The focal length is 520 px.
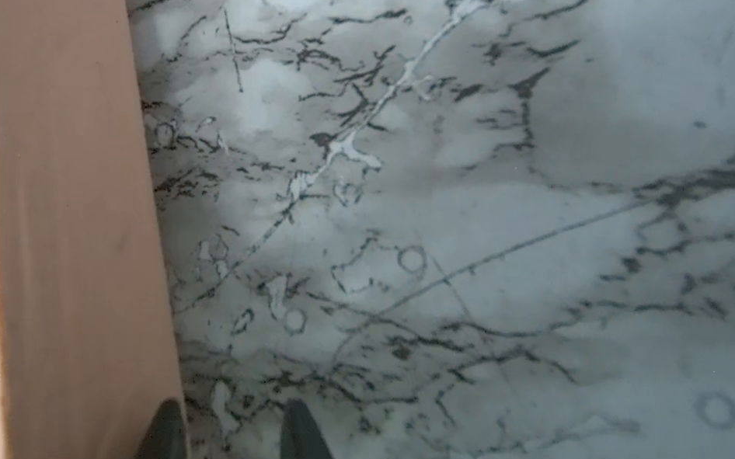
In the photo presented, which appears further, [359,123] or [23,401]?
[359,123]

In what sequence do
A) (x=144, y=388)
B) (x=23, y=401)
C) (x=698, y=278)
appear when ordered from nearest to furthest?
(x=23, y=401)
(x=144, y=388)
(x=698, y=278)

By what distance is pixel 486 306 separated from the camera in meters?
0.118

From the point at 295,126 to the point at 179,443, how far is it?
6.6cm

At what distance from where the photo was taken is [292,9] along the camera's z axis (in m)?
0.118

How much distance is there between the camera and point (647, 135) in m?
0.113

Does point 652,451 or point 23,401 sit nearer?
point 23,401

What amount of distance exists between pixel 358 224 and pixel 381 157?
0.048 ft

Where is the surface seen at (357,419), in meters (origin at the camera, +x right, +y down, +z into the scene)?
(-0.004, 0.037, 0.123)

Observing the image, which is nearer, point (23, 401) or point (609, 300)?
point (23, 401)

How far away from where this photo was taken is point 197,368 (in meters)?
0.127

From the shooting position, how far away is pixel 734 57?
0.361ft

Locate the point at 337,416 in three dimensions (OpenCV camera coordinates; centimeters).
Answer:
(-0.8, 3.7, 12.3)

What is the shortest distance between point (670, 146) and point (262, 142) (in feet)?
0.260

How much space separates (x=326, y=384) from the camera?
12.3 centimetres

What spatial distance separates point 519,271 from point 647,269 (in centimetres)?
2.1

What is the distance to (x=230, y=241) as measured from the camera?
0.124 metres

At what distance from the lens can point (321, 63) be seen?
11.8 cm

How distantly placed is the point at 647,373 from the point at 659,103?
0.046 metres

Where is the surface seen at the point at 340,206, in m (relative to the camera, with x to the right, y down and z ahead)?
(-0.007, -0.005, 0.120)

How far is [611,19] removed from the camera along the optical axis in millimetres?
111

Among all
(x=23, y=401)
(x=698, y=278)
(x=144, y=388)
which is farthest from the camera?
(x=698, y=278)

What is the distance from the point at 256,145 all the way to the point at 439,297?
1.99 inches
